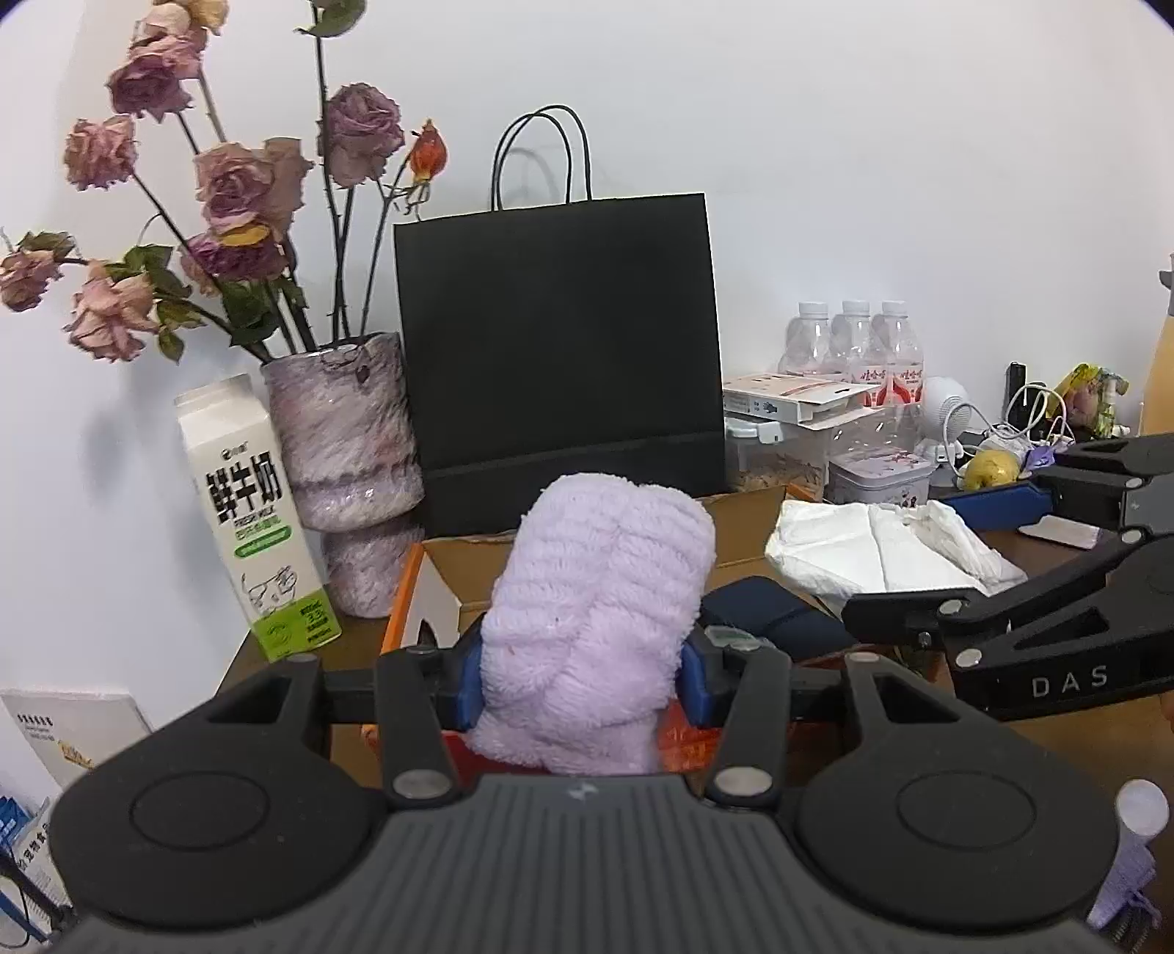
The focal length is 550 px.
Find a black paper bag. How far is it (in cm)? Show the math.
Position in the image: (560, 332)
Edges: (408, 380), (717, 348)
Size in the image = sqrt((717 - 408)^2 + (380 - 348)^2) = 311 px
Physical size: about 24.9 cm
Distance = focal length * physical size / size in the image = 550 * 24.9 / 311 = 44.0 cm
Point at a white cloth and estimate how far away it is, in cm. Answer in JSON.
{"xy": [833, 551], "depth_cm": 18.9}
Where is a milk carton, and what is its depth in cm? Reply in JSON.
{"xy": [230, 439], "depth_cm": 34.5}
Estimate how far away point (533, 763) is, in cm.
11.5
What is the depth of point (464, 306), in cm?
39.9
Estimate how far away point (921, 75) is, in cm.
47.1
